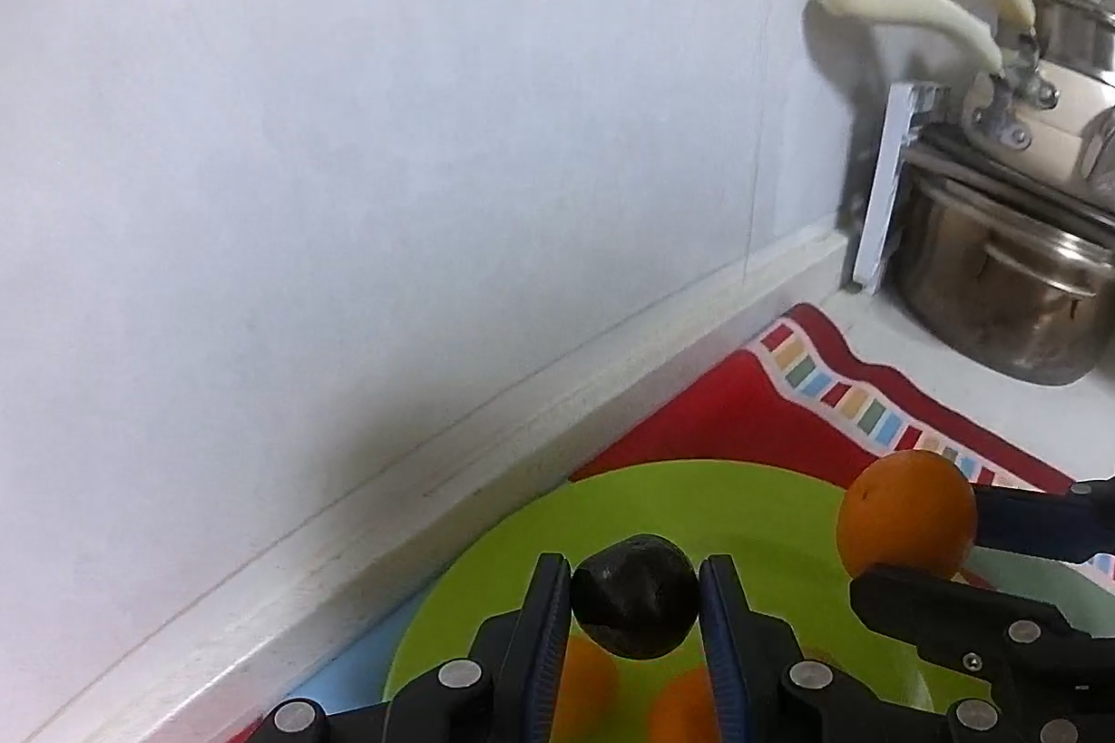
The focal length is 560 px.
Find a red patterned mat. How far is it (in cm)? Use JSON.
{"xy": [785, 404], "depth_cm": 28.3}
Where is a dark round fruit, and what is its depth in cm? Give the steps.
Position in the image: (635, 608)
Edges: (583, 630), (694, 568)
Size in pixels = sqrt((694 - 583)**2 + (630 - 568)**2) = 127 px
Physical size ~ 2.7 cm
Depth = focal length * physical size / size in pixels = 560 * 2.7 / 127 = 11.9 cm
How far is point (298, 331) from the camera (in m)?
0.127
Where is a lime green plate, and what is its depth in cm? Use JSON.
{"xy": [731, 522], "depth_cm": 21.6}
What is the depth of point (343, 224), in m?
0.123
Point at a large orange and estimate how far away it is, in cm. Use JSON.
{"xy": [905, 514], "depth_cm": 12.3}
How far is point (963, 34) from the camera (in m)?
0.212
